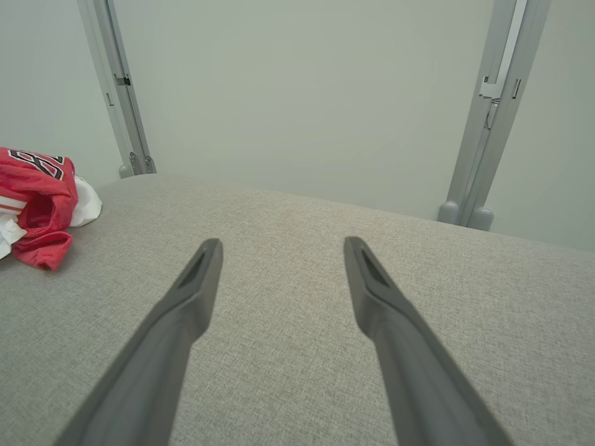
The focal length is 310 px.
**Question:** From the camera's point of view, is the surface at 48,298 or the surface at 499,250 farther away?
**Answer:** Comparing the surface at 48,298 and the surface at 499,250, the more distant object is the surface at 499,250.

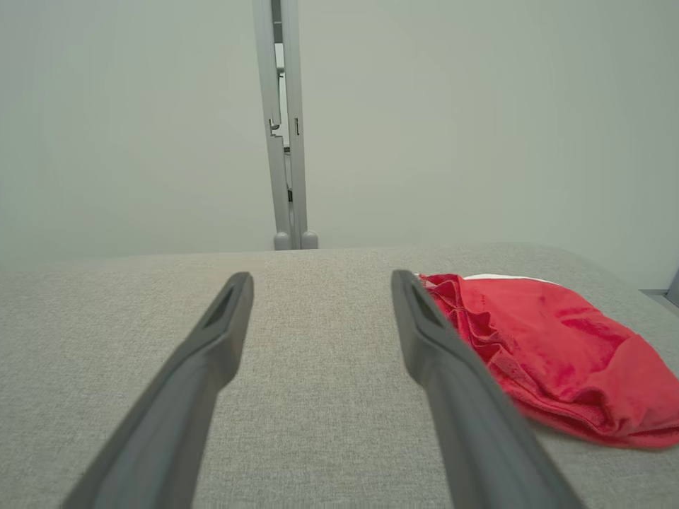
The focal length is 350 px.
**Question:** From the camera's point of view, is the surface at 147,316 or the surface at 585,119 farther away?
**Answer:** Comparing the surface at 147,316 and the surface at 585,119, the more distant object is the surface at 585,119.

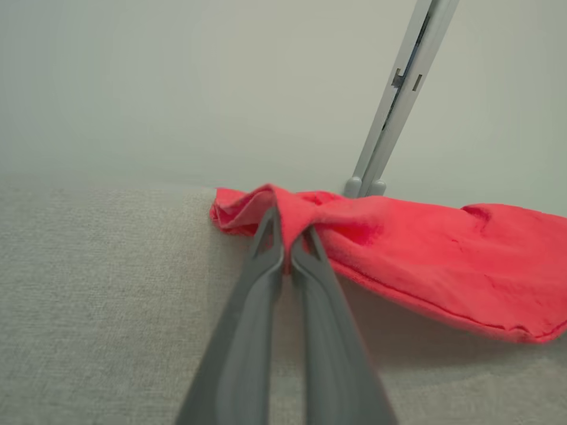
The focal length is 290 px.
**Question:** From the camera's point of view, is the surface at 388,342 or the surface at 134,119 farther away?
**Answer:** Comparing the surface at 388,342 and the surface at 134,119, the more distant object is the surface at 134,119.

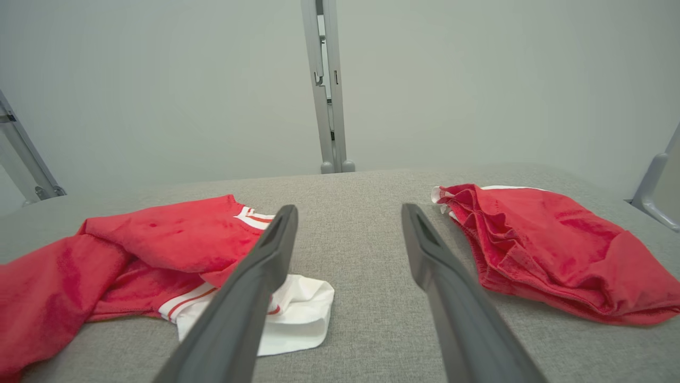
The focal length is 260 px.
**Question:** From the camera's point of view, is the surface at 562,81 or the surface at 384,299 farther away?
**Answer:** Comparing the surface at 562,81 and the surface at 384,299, the more distant object is the surface at 562,81.

